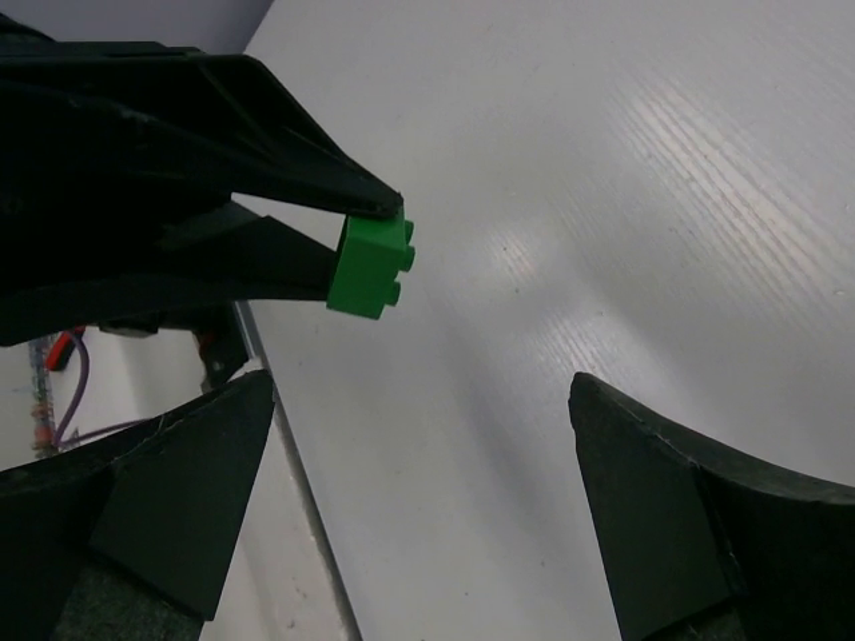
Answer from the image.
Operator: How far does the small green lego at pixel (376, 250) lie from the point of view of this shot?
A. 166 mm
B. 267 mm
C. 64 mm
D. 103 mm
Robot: A
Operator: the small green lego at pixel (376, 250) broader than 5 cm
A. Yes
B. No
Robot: B
